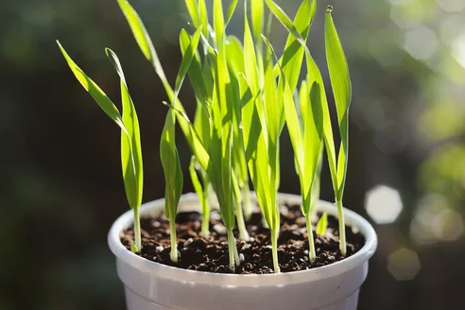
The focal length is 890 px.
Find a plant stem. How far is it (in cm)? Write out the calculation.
Location: (205, 203)
Endpoints: (202, 167), (206, 236)
Span in the image = sqrt((206 - 202)^2 + (236 - 167)^2) = 69 px
True span: about 2.5 cm
Distance from the camera = focal length * true span / span in the image = 890 * 2.5 / 69 = 32.2 cm
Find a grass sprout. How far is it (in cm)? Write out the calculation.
Location: (126, 134)
Endpoints: (107, 49), (139, 249)
Span in the image = sqrt((139 - 107)^2 + (249 - 49)^2) = 203 px
True span: about 6.6 cm
Distance from the camera = focal length * true span / span in the image = 890 * 6.6 / 203 = 28.9 cm
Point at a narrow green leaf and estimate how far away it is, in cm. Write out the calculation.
Location: (338, 88)
Endpoints: (329, 7), (342, 184)
Span in the image = sqrt((342 - 329)^2 + (184 - 7)^2) = 177 px
True span: about 5.5 cm
Distance from the camera = focal length * true span / span in the image = 890 * 5.5 / 177 = 27.7 cm
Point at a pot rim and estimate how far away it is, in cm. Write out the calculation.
Location: (242, 278)
Endpoints: (111, 249), (372, 251)
Span in the image = sqrt((372 - 111)^2 + (251 - 249)^2) = 261 px
True span: about 7.9 cm
Distance from the camera = focal length * true span / span in the image = 890 * 7.9 / 261 = 26.9 cm
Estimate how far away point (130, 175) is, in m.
0.291
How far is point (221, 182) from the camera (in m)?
0.281
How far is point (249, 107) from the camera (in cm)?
28.7
